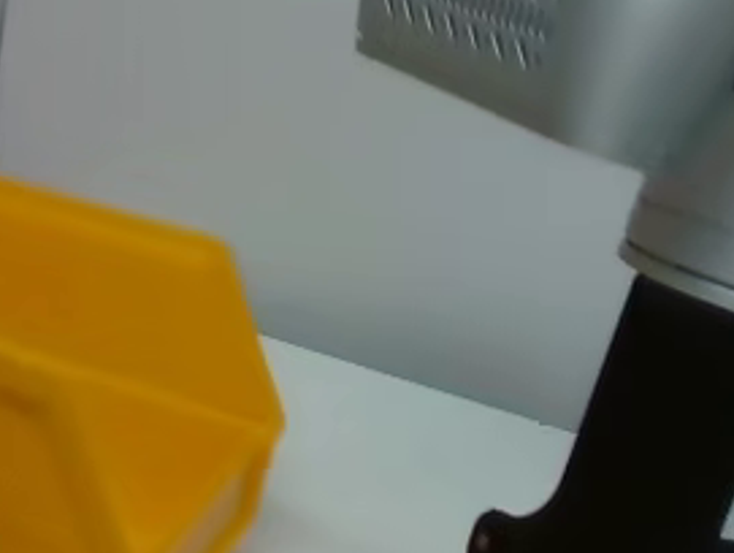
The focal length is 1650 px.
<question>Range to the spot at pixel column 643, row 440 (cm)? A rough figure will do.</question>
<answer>37 cm.</answer>
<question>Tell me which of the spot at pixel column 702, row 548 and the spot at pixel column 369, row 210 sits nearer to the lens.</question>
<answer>The spot at pixel column 702, row 548.</answer>
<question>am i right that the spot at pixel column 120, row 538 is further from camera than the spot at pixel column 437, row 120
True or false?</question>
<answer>False.</answer>
